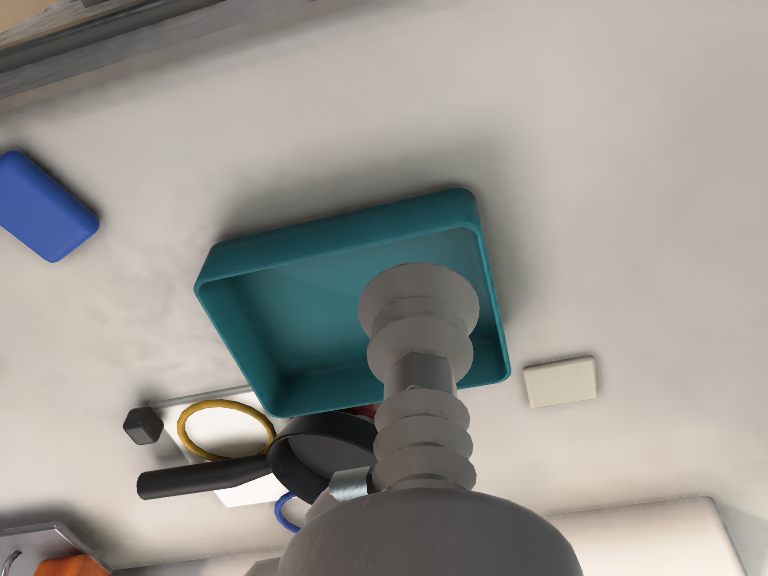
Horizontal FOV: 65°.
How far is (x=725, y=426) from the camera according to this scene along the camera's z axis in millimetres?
450

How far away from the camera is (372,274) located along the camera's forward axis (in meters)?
0.37

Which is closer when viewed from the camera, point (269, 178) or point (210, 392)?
point (269, 178)

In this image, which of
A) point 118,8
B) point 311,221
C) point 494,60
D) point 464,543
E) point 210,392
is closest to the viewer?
point 464,543

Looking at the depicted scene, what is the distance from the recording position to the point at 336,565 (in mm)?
65

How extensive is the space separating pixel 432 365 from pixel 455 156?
0.23 m

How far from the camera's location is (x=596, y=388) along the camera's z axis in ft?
1.38

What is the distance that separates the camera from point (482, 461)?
1.590ft

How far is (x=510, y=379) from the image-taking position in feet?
1.40

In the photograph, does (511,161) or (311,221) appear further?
(311,221)

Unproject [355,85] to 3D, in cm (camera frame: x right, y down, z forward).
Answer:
(-1.4, -10.0, 29.9)

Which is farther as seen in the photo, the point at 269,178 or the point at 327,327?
the point at 327,327

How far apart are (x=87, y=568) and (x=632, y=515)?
0.48 metres

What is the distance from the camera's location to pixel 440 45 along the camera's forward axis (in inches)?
11.26

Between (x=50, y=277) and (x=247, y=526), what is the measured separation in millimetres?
298

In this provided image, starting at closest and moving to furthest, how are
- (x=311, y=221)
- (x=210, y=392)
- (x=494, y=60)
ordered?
(x=494, y=60) < (x=311, y=221) < (x=210, y=392)

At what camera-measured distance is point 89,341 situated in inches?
16.30

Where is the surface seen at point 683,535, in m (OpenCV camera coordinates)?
(0.240, 0.198, 0.484)

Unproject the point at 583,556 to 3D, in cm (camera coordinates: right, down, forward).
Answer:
(16.3, 21.9, 49.4)

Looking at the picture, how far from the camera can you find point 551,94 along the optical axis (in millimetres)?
299

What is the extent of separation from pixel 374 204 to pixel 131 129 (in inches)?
5.28

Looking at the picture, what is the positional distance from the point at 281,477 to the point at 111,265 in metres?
0.20

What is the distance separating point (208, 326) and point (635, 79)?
291mm
